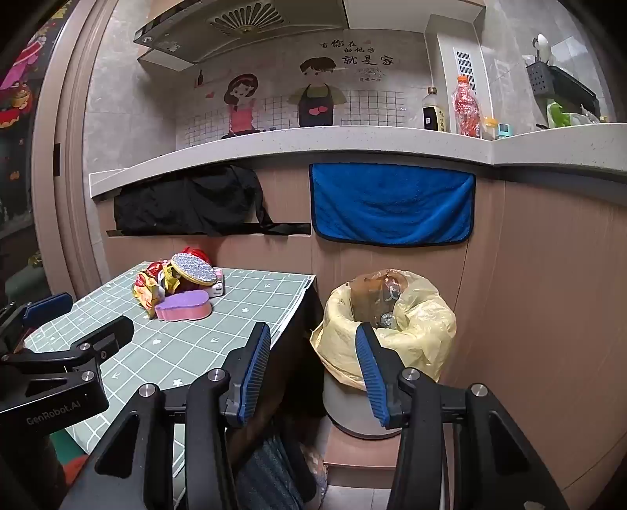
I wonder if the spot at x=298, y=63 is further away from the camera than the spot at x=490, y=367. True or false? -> true
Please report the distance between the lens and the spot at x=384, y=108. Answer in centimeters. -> 86.7 centimetres
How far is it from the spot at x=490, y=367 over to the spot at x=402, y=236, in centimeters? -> 35.0 centimetres
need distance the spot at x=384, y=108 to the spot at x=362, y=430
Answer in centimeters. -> 115.6 centimetres
